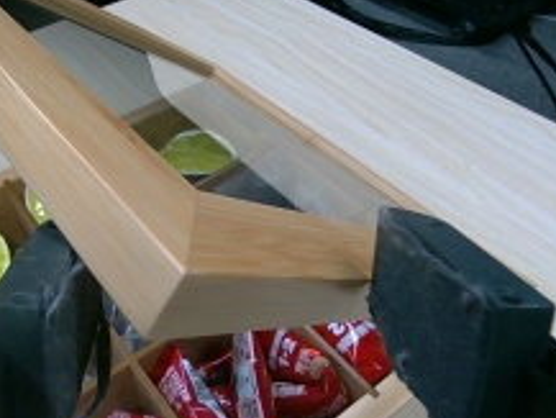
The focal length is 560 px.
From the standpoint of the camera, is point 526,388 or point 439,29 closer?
point 526,388

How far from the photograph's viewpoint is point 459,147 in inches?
18.00

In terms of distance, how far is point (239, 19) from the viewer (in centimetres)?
58.6

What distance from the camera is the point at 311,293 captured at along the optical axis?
0.09 metres

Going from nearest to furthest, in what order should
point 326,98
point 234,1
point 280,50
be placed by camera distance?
point 326,98 → point 280,50 → point 234,1

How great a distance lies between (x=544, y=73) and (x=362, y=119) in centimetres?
142.4

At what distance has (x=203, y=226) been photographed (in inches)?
3.17

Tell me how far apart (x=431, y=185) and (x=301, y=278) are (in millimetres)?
355

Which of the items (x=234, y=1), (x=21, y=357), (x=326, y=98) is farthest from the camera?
(x=234, y=1)

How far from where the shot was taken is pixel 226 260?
0.07m

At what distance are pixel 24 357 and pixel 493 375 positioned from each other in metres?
0.06

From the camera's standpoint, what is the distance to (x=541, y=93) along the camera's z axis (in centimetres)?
162.2

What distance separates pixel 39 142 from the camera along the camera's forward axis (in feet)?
0.26

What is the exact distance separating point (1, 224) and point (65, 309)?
10.45 inches

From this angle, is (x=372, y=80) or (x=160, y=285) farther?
(x=372, y=80)

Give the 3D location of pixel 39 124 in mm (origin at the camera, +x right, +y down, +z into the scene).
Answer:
(-36, -13, 81)

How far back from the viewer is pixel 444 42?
5.774 feet

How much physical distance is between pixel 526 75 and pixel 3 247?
5.504ft

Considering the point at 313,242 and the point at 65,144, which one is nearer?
the point at 65,144

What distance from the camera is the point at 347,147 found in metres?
0.45

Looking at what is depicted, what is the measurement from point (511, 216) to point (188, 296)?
1.239 feet

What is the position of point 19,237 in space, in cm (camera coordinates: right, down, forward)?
(-15.2, 1.7, 30.9)

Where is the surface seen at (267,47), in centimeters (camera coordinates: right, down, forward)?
(-1.1, -15.8, 54.9)
